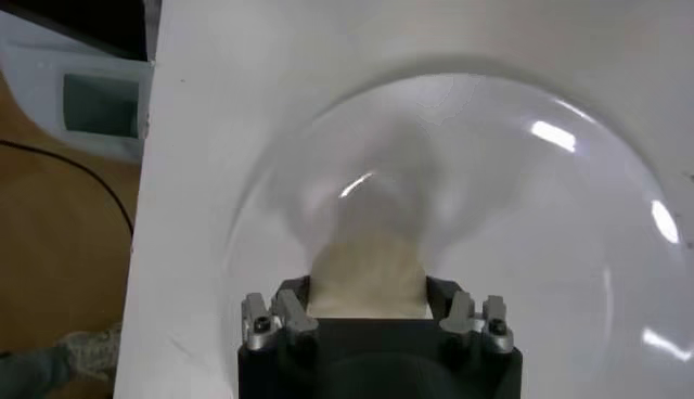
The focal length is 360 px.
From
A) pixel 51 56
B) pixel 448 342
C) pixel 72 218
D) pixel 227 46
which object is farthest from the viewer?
pixel 72 218

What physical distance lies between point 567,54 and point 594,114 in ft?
0.157

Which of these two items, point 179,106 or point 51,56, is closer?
point 179,106

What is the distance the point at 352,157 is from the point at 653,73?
22.8cm

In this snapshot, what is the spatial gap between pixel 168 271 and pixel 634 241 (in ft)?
1.099

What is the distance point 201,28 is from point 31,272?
44.94 inches

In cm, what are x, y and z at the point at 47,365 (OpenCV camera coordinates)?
(-74.7, 39.9, 87.8)

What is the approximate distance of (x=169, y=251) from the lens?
10.58 inches

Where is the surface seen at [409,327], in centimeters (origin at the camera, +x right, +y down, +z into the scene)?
(2.7, 5.7, 16.5)

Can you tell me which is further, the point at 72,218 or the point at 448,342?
the point at 72,218

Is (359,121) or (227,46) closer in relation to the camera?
(359,121)

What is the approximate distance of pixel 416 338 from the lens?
157mm

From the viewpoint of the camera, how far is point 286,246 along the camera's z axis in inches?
10.04

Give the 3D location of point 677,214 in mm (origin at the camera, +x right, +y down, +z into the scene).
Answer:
(239, 8, 262)

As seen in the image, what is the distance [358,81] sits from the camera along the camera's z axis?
0.864 feet

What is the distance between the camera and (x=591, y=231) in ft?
0.827

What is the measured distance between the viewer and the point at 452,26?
261 mm

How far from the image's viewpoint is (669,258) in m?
0.240

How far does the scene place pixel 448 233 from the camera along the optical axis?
0.845 feet

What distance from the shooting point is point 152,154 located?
26.8 cm

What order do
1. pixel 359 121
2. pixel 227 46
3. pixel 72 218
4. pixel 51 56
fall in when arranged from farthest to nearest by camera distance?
pixel 72 218 > pixel 51 56 > pixel 227 46 > pixel 359 121

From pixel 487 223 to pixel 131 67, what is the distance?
0.817 meters

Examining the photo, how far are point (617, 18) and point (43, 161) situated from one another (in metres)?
1.292
